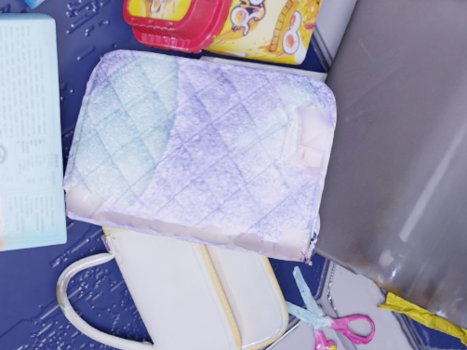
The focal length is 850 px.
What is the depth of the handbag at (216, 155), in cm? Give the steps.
Endpoints: (75, 126), (326, 173)
True size: about 19.5 cm
Size in the image = sqrt((326 - 75)^2 + (173 - 126)^2) = 255 px
Distance = focal length * true size / size in the image = 850 * 19.5 / 255 = 65.0 cm
